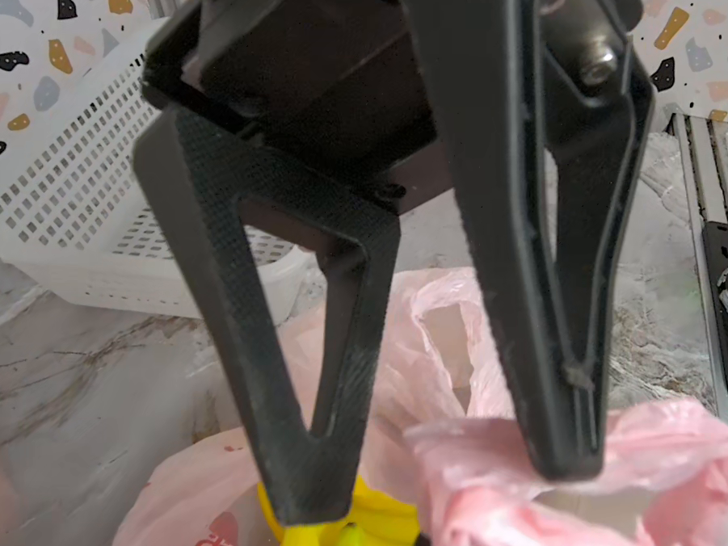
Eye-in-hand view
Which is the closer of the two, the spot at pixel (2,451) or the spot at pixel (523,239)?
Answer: The spot at pixel (523,239)
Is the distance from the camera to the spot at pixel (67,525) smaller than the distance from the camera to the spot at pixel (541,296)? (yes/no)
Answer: No
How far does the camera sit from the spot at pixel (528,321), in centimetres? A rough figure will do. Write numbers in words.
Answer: Seven centimetres
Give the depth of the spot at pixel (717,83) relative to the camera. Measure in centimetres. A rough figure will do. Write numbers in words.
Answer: Sixty-three centimetres
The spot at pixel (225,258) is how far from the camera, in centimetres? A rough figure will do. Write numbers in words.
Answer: Eleven centimetres
